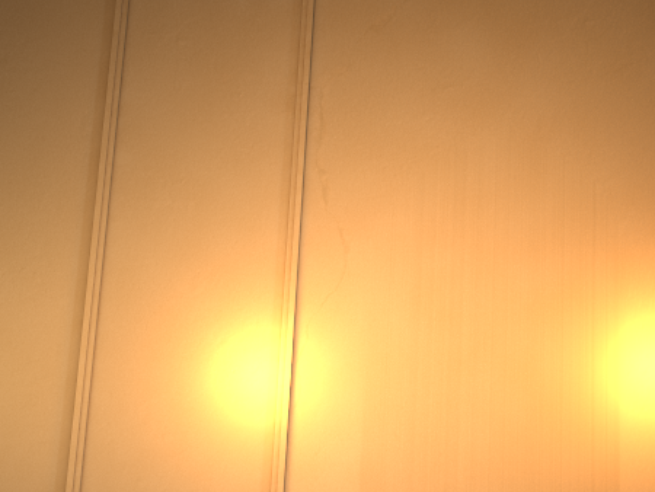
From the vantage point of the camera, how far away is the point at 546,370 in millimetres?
4059

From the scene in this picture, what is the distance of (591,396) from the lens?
3966mm

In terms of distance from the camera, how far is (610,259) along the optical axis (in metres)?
4.08

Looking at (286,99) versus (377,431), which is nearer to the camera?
(377,431)

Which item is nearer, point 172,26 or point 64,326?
point 64,326

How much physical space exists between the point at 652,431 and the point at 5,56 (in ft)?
8.43

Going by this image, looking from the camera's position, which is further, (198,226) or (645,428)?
(198,226)

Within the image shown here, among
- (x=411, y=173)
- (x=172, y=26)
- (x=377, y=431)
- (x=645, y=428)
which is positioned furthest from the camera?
(x=172, y=26)

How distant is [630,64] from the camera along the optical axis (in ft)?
14.0

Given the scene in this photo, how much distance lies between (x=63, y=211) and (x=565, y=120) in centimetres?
173

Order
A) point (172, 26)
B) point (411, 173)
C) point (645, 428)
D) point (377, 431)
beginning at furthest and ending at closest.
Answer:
1. point (172, 26)
2. point (411, 173)
3. point (377, 431)
4. point (645, 428)

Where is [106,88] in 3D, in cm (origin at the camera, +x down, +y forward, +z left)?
(-55, 468, 77)

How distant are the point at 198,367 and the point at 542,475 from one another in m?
1.21

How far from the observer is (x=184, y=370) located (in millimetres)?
4352

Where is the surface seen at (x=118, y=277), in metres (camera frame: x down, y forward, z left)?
(0.11, 4.46, 0.70)

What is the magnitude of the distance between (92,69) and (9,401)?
1.21m

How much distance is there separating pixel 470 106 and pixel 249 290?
98cm

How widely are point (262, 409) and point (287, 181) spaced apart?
81cm

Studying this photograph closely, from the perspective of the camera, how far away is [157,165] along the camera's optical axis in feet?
15.1

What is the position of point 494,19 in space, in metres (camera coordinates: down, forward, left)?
(-0.78, 4.54, -0.58)

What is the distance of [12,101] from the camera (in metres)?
4.63

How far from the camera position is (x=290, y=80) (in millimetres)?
4657

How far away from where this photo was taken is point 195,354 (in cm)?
437
